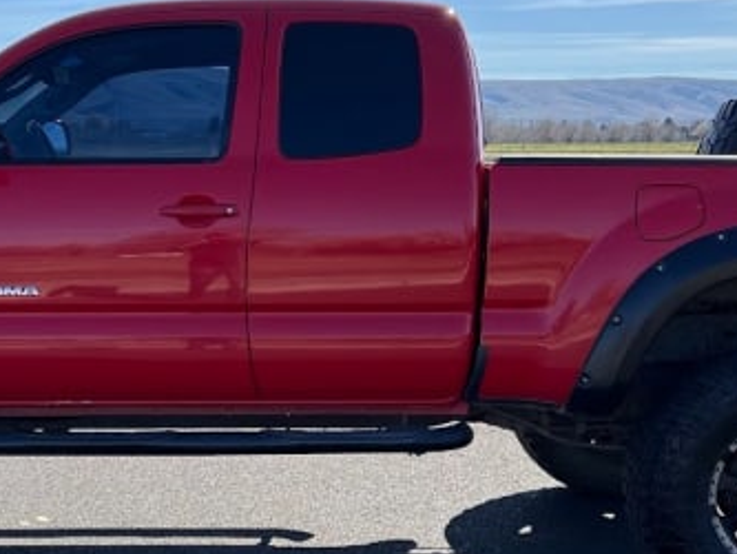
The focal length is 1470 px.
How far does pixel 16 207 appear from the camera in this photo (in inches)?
192

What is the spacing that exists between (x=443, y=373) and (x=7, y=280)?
5.03 feet

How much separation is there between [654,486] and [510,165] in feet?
3.87

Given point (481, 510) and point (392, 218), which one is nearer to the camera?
point (392, 218)

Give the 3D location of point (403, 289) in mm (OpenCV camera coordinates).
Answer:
(118, 42, 5015)

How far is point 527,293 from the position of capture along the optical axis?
503cm

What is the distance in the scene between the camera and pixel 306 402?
5188 millimetres

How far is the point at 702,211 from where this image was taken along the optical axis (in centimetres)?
499

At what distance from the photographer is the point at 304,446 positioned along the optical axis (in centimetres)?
506

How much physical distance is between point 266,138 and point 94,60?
68cm

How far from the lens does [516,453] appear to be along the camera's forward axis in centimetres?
777

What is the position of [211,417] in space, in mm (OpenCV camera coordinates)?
(-562, 502, 5208)

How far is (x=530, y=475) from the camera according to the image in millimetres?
7194

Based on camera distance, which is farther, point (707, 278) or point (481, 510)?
point (481, 510)

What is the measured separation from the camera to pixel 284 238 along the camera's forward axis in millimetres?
4952

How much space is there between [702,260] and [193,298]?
67.1 inches

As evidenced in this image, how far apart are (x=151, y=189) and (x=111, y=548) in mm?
1665

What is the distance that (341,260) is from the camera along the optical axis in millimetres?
4991

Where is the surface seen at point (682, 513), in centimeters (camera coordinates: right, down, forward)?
(104, 79, 495)

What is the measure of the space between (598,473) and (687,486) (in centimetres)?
153

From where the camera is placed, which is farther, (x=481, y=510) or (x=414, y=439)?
(x=481, y=510)
